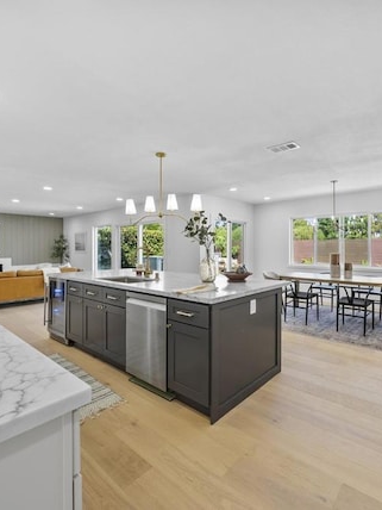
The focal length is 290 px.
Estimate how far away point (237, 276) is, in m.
2.949
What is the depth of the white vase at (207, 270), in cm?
281.1
